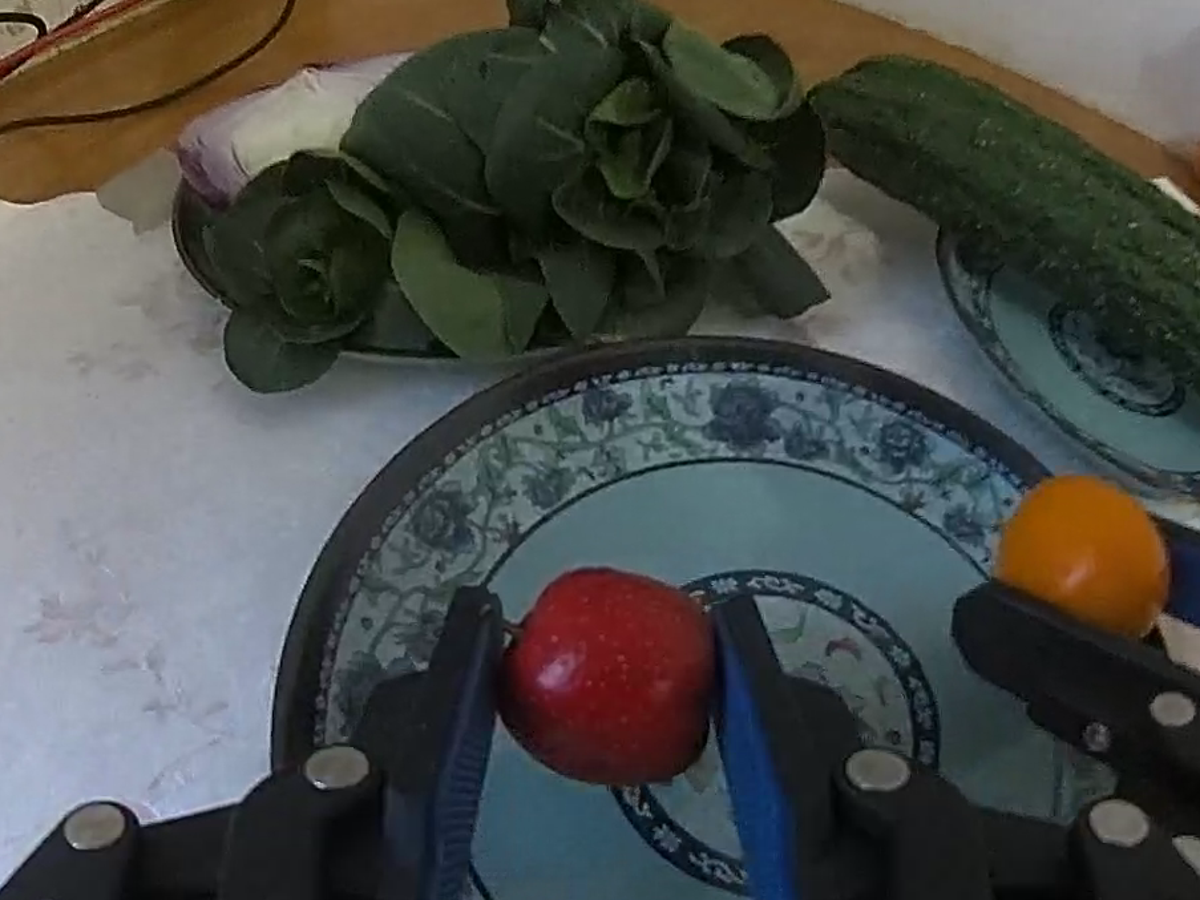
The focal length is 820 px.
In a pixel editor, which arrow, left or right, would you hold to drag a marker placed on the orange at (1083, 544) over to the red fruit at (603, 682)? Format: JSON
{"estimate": "left"}

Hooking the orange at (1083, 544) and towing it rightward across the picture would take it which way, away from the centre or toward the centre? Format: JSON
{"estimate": "away from the centre"}

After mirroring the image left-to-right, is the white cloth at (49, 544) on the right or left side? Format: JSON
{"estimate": "right"}

